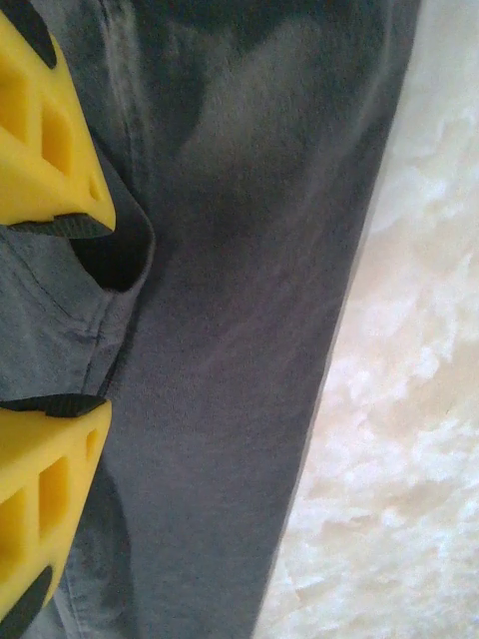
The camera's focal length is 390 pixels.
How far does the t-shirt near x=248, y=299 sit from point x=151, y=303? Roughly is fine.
Around 4 cm
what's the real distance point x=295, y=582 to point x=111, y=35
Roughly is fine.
Around 35 cm
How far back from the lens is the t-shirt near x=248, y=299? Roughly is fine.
Around 16 cm
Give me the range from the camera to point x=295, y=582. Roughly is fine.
Around 30 cm
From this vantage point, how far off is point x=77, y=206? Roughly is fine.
Around 7 cm
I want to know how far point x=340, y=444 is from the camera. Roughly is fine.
Around 23 cm
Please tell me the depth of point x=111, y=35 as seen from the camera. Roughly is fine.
Around 11 cm
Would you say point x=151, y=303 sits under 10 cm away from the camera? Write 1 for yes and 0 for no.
0
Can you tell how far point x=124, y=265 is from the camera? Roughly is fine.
Around 14 cm
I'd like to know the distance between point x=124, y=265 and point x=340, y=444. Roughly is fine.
Around 16 cm
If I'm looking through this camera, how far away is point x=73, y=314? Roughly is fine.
Around 14 cm
